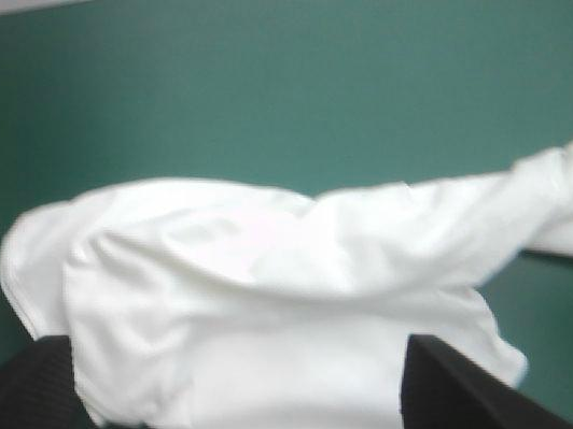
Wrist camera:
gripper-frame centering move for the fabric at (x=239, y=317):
Right 2 mm; down 96 mm.
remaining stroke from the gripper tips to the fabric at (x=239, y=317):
190 mm.
